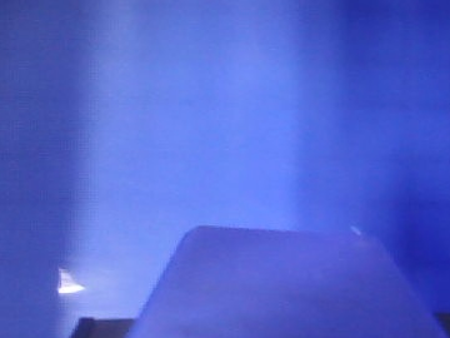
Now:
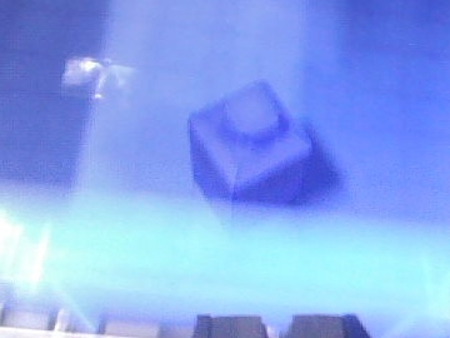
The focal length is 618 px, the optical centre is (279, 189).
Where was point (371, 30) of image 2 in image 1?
[375, 83]
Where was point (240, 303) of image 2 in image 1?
out of view
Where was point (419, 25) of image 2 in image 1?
[426, 72]
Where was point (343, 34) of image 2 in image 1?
[344, 91]
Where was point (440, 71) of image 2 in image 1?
out of view
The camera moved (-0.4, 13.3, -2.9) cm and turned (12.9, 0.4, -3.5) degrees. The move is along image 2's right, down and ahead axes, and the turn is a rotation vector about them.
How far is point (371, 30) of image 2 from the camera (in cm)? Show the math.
In image 1: (375, 83)
Lens distortion: small
Without the rotation = (375, 83) rotated by (-12.9, -0.4, 3.5) degrees = (371, 229)
Shift in y = 229 - 30 = 199 px
Pixels from centre = 229 - 189 = 40 px
Depth = (focal length * move down - pixels from centre * move ahead) / shift = (618 * 13.3 - 40 * (-2.9)) / 199 = (8219.4 - (-116)) / 199 = 8335.4 / 199 = 41.9 cm
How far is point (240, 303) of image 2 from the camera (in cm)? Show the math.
In image 1: out of view, so can't triangulate
Depth ~ 22.1 cm
